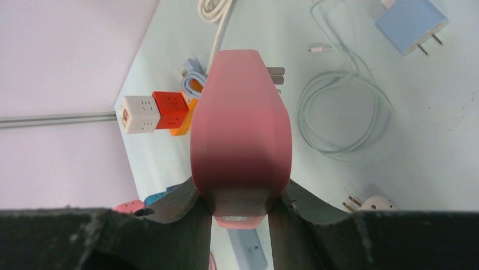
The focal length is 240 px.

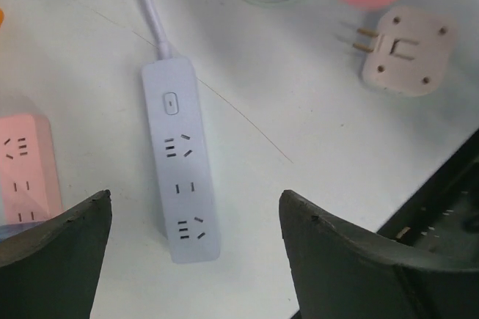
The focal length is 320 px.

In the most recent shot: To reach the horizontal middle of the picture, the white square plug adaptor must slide left.
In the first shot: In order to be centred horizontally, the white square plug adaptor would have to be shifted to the right.
